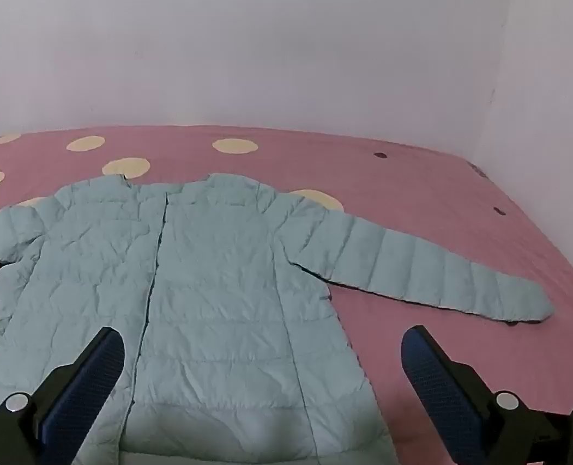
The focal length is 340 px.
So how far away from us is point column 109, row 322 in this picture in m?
0.300 m.

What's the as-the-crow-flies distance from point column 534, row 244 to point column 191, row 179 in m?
I get 0.739 m.

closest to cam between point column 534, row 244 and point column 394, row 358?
Point column 394, row 358 sits closer.

